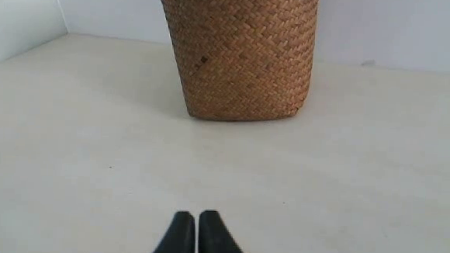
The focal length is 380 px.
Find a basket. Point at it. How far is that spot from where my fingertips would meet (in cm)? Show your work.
Where the fingertips would meet: pixel (198, 237), depth ≈ 12.0 cm
Basket: pixel (242, 21), depth ≈ 45.6 cm
Forward = object depth − fingertip depth = 45.6 − 12.0 = 33.6 cm
Right of the fingertips ≈ 5.1 cm
Down from the fingertips ≈ -16.9 cm
Straight-line distance = √(forward² + right² + down²) = √(33.6² + 5.1² + (-16.9)²) = 38.0 cm
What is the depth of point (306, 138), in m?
0.503
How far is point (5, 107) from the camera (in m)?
0.745
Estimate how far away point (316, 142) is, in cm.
49.1
